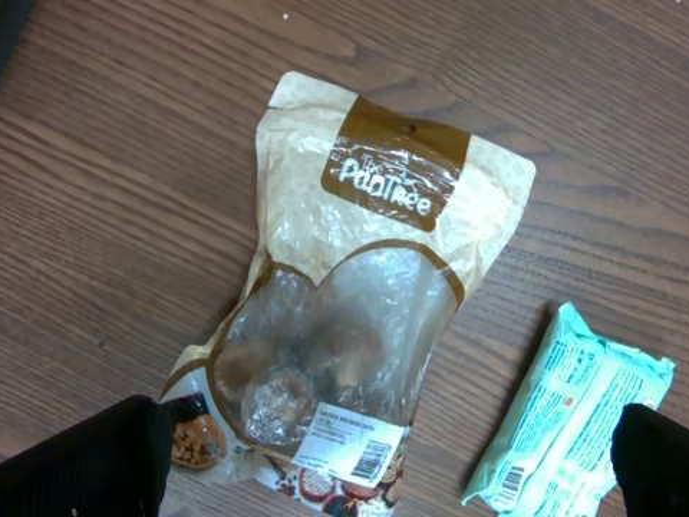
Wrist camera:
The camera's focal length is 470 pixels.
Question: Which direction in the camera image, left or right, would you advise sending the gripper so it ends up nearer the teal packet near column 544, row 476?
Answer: right

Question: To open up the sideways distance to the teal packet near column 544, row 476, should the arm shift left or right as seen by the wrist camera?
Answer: left

